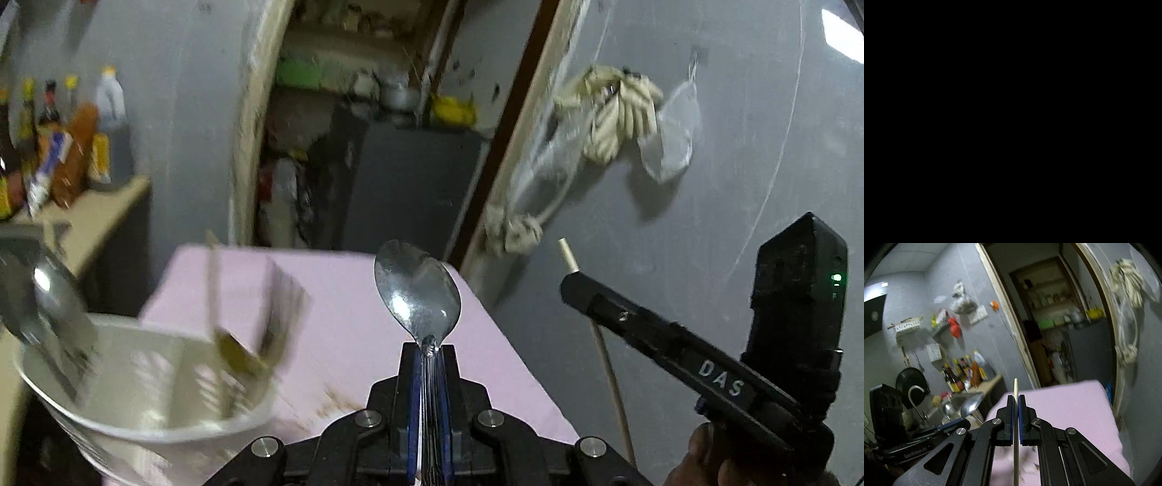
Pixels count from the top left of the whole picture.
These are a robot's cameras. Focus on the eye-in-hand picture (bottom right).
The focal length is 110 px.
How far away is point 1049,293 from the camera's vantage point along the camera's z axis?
1602 mm

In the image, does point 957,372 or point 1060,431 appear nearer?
point 1060,431

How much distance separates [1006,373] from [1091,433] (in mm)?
747

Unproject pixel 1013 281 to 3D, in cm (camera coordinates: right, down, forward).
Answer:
(-1.7, -152.8, 159.9)

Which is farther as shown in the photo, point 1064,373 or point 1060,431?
point 1064,373

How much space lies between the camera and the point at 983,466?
0.040 metres

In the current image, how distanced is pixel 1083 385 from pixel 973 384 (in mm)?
753

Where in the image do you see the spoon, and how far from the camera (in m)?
(971,405), 0.165 m

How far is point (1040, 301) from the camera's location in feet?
5.501

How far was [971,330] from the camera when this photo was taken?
2.784 feet

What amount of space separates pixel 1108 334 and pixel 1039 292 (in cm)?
136.7

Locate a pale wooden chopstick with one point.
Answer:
[1015, 387]

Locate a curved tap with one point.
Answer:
(910,395)

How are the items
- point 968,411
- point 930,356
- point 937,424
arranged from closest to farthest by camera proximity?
point 968,411 → point 937,424 → point 930,356

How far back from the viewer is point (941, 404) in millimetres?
800

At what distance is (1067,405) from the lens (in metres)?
0.358

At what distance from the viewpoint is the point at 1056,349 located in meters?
1.828

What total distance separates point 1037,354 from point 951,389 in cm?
120.3

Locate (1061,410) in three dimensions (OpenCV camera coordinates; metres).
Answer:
(0.163, 0.141, 0.349)

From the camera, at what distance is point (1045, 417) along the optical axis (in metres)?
0.353
